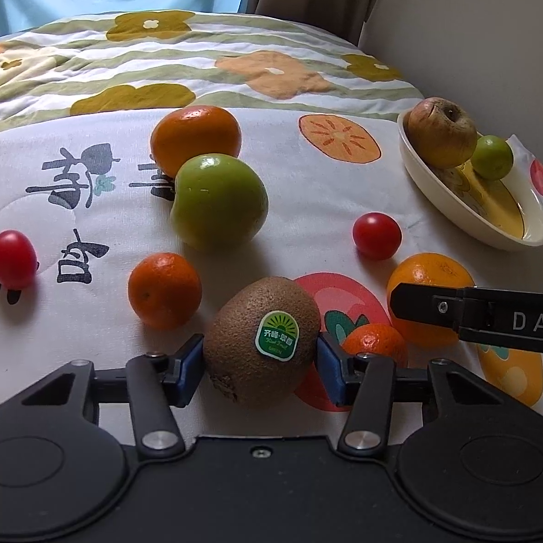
The estimated width of the brown kiwi located at [263, 338] is 1.8 inches.
Measured from the camera, the closer of the brown kiwi located at [263, 338] and the small mandarin located at [166, 290] is the brown kiwi.
The orange located at [196, 134] appears at a camera distance of 8.0 inches.
In reality, the small mandarin located at [166, 290] is 1.4 inches wide.
Looking at the green apple located at [219, 201] and the flowered quilt located at [128, 61], the camera sits closer to the green apple.
